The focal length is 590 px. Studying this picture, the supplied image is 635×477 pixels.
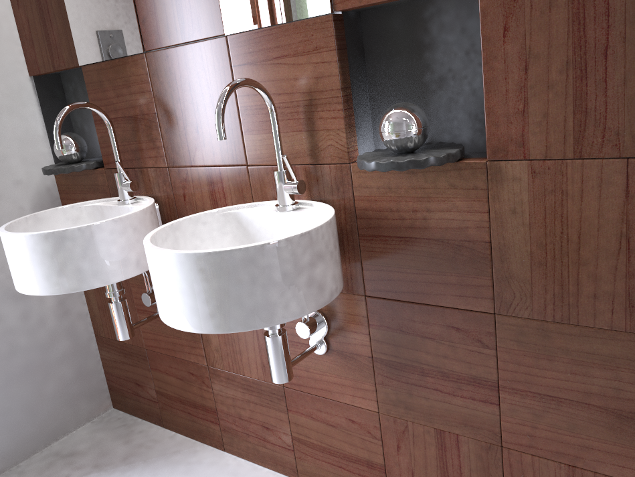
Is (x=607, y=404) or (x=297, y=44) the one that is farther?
(x=297, y=44)

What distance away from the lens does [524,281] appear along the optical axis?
1.16 meters

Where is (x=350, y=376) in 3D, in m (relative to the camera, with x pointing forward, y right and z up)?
(1.52, 0.08, -0.35)

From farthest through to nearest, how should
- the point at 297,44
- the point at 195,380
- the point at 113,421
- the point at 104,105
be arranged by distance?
the point at 113,421 > the point at 195,380 > the point at 104,105 > the point at 297,44

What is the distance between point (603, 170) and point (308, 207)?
642 millimetres

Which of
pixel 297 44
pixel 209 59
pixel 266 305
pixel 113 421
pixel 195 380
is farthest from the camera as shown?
pixel 113 421

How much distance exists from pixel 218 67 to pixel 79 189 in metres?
0.83

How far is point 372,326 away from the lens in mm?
1425

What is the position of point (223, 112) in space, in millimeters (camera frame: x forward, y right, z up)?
(1220, -194, 258)

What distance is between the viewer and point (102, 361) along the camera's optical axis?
7.48 feet

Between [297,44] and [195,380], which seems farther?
[195,380]

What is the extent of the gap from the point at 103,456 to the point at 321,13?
163 cm

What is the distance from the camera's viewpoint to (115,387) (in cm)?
228

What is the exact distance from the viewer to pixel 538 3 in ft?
3.29

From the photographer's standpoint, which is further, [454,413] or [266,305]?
[454,413]

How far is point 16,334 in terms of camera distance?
2020 mm

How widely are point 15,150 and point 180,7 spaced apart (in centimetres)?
87

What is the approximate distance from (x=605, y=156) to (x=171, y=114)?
111cm

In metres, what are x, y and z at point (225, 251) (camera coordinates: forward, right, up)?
(1.09, -0.17, -0.02)

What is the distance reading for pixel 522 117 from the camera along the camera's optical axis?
42.2 inches

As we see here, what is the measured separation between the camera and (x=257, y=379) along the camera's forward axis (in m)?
1.75

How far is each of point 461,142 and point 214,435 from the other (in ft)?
4.20

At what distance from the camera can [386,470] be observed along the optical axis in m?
1.54
